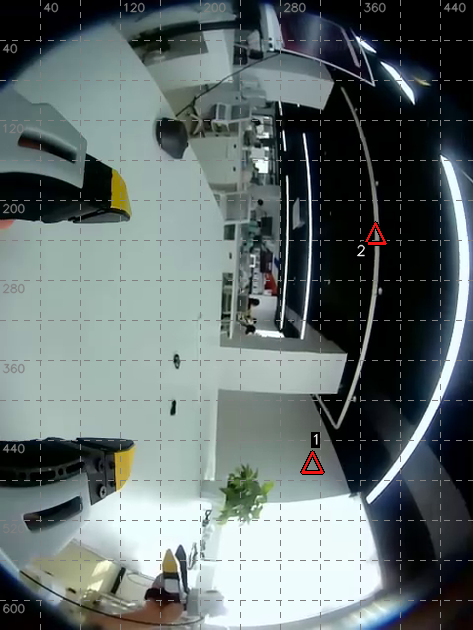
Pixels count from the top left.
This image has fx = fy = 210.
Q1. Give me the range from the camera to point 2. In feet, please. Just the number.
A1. 6.9

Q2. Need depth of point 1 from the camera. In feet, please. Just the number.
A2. 7.4

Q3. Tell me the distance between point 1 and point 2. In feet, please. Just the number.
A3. 10.7

